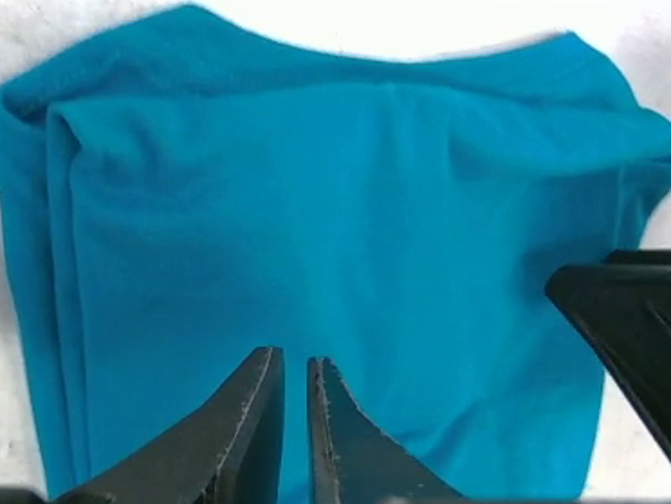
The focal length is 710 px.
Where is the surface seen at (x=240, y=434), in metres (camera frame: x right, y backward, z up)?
(-0.013, -0.097, -0.025)

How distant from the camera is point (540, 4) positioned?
255mm

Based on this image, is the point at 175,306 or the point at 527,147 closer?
the point at 175,306

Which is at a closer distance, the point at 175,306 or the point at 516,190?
the point at 175,306

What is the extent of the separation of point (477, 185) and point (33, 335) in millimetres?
141

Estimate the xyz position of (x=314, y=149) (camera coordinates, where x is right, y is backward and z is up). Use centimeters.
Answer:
(-0.6, -19.2, 2.7)

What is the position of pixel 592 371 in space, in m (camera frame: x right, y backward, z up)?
(0.108, -0.297, -0.050)

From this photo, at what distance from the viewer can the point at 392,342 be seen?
22.8cm

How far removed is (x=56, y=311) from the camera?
0.176 m

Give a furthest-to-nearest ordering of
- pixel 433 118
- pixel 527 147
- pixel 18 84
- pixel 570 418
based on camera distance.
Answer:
1. pixel 570 418
2. pixel 527 147
3. pixel 433 118
4. pixel 18 84

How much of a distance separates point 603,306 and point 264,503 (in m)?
0.153

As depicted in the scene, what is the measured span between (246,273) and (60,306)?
4.8cm

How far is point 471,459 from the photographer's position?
0.272 metres

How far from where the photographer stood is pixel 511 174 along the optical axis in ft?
0.767

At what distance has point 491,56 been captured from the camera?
244 millimetres

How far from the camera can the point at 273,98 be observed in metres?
0.187

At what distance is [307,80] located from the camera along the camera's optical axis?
20.5cm

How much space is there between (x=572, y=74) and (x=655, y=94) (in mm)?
67

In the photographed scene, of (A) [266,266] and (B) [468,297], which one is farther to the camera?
(B) [468,297]

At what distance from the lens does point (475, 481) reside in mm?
277

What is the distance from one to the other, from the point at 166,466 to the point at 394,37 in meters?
0.172

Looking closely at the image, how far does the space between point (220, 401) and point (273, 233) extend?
3.36 inches

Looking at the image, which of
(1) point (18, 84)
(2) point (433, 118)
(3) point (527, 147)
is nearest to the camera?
(1) point (18, 84)
